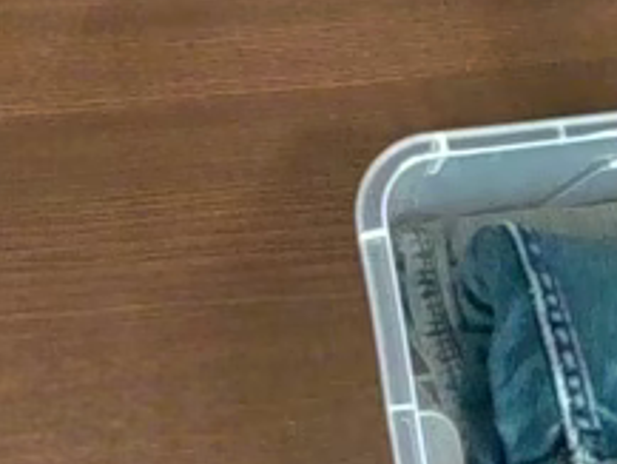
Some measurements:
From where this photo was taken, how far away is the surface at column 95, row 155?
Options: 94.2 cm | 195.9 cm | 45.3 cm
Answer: 45.3 cm
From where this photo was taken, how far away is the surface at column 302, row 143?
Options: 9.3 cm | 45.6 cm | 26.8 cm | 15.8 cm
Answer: 45.6 cm
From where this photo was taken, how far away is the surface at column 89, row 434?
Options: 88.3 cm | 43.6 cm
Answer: 43.6 cm
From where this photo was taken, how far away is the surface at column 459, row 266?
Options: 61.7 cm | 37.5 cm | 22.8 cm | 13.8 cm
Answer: 37.5 cm
